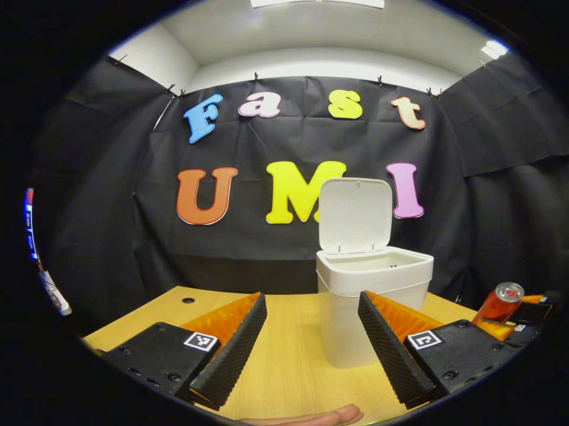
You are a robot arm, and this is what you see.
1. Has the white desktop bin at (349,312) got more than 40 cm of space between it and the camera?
No.
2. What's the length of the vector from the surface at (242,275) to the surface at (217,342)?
67.0 cm.
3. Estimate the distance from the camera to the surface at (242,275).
69.5 cm.
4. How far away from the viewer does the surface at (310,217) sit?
73.8 cm.
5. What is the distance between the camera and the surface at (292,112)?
81.4 cm.
